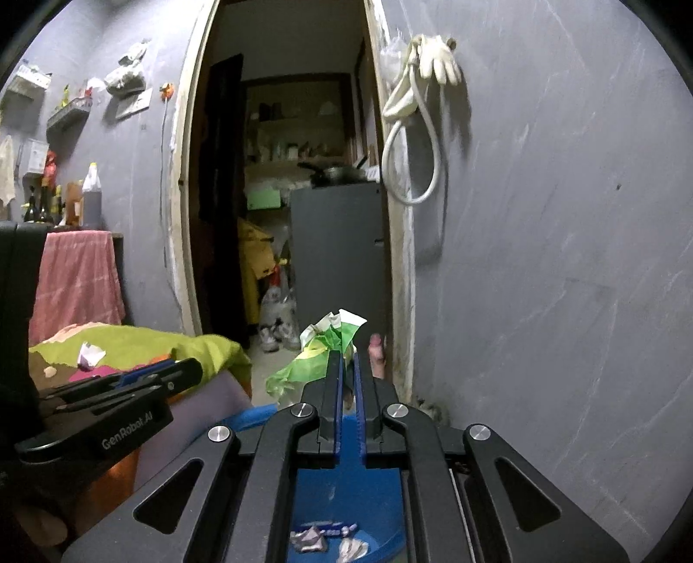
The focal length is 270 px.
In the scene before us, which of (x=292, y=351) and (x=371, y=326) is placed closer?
(x=371, y=326)

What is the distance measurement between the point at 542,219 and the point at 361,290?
0.87 meters

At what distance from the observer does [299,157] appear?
186.0 cm

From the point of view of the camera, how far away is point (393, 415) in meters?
0.08

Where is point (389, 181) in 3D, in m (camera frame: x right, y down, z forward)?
(0.118, -0.276, 0.641)

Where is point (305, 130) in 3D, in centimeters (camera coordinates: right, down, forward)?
(-30.4, -124.3, 182.2)

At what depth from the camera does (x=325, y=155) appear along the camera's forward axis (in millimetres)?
1867

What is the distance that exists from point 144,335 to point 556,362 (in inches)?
26.99

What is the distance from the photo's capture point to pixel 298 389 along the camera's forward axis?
0.433 feet

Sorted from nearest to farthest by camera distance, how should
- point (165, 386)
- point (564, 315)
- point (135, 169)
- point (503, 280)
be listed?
1. point (165, 386)
2. point (564, 315)
3. point (503, 280)
4. point (135, 169)

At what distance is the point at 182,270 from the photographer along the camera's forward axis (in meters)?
0.72

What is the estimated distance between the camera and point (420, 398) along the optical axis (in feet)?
2.93

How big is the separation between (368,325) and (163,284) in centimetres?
86.1

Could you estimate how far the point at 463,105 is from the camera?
1.663 ft

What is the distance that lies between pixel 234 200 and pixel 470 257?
4.454 feet

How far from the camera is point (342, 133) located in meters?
1.84

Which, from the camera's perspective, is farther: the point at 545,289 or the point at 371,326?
the point at 371,326

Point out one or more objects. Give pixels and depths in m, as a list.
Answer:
- bed (143, 342): 0.295 m
- green wrapper (321, 351): 0.134 m
- tub (347, 498): 0.330 m
